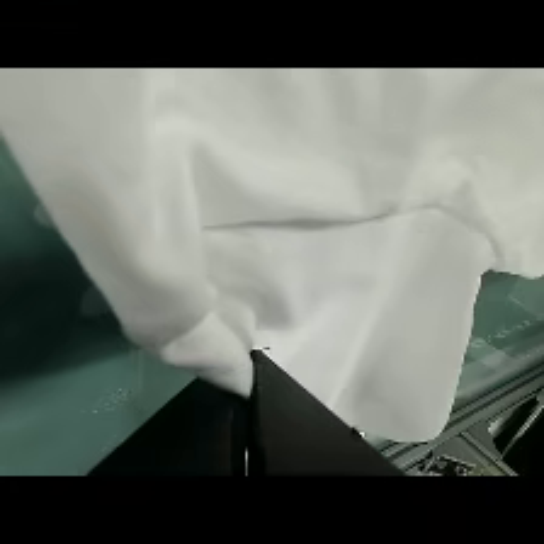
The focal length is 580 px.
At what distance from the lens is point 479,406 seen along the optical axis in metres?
0.41

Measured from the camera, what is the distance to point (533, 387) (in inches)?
19.46

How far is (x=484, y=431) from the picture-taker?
1.290 ft

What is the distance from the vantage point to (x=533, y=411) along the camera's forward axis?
1.764 feet

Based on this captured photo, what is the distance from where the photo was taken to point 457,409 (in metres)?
0.40

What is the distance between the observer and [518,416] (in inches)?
21.26

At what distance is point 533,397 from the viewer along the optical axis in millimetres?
507
